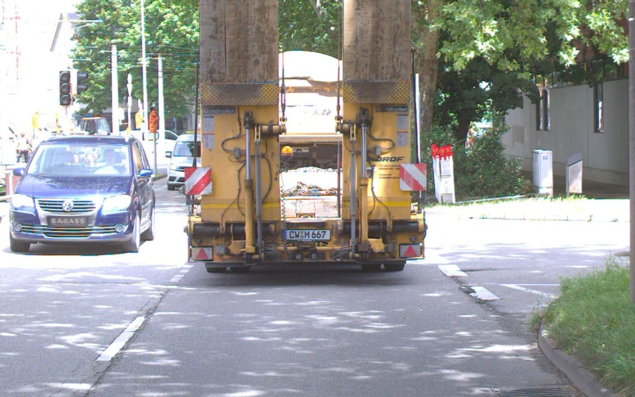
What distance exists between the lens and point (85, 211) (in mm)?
23070

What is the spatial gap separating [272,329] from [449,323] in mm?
1573

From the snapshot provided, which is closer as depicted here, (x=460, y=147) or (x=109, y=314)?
(x=109, y=314)

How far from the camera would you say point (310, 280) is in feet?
61.8

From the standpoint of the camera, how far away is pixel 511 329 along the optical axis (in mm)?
13759

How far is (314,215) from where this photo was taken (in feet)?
58.5

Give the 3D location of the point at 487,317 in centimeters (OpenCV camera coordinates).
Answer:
(150, 104, 1474)

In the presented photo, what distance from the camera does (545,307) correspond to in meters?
15.8

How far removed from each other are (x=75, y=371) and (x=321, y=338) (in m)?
2.55

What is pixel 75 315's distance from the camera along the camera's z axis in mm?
14944

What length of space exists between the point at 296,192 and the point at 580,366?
10.5 meters

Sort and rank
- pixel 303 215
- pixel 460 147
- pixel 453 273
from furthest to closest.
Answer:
1. pixel 460 147
2. pixel 453 273
3. pixel 303 215

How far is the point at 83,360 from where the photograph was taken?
39.3 feet

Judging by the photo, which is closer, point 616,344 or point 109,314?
point 616,344

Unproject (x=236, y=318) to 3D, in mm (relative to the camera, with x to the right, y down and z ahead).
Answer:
(-717, 1052, 14773)

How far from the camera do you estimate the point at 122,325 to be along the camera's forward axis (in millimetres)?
14148

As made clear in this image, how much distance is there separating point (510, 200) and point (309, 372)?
24107 mm

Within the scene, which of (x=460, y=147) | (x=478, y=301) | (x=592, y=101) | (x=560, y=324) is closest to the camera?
(x=560, y=324)

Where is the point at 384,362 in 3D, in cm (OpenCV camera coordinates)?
(48, 116, 1196)

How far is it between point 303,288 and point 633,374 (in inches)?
338

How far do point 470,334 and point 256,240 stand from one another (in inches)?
175

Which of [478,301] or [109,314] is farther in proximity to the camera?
[478,301]

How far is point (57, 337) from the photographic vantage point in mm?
13272
